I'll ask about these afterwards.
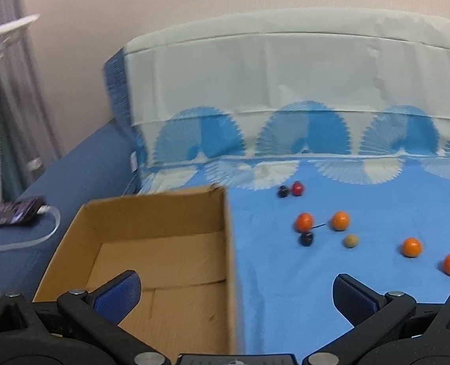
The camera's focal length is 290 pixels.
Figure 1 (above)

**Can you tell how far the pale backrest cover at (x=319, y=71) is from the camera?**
Approximately 29.1 inches

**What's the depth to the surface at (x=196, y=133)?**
Approximately 32.9 inches

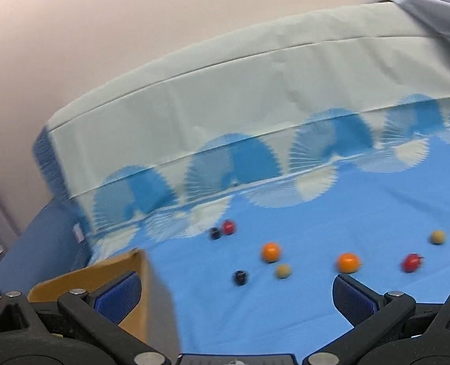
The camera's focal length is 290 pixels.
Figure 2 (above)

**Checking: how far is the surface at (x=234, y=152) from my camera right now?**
Approximately 31.8 inches

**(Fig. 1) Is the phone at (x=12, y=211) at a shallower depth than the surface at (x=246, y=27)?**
Yes

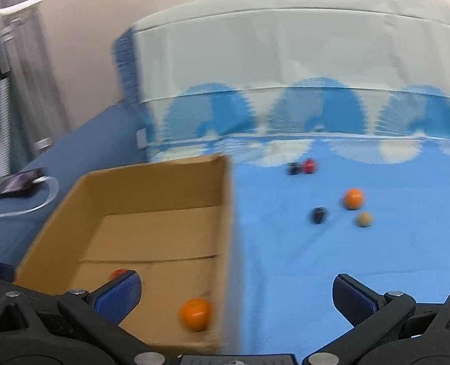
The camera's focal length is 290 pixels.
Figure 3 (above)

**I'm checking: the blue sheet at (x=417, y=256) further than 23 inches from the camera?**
No

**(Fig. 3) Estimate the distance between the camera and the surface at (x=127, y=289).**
Approximately 4.5 inches

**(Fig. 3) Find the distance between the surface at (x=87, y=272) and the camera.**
Approximately 17.5 inches

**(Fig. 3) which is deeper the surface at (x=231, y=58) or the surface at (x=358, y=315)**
The surface at (x=231, y=58)

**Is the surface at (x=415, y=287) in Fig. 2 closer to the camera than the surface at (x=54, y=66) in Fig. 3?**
Yes

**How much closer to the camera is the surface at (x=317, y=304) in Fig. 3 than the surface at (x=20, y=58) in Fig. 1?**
20.4 inches

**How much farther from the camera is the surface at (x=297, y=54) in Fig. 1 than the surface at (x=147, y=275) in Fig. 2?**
10.8 inches

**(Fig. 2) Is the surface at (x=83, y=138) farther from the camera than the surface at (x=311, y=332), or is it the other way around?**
The surface at (x=83, y=138)

